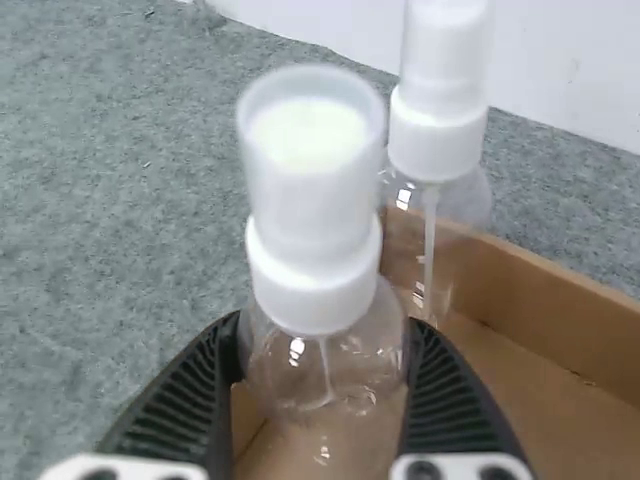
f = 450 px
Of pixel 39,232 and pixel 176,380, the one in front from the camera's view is pixel 176,380.
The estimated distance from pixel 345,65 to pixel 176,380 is 29.5 centimeters.
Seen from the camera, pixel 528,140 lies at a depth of 28.6 centimeters.
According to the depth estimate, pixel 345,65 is 33.7 centimeters from the camera.
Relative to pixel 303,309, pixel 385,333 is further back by 2.3 centimeters.
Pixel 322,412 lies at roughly 10.5 centimeters from the camera.
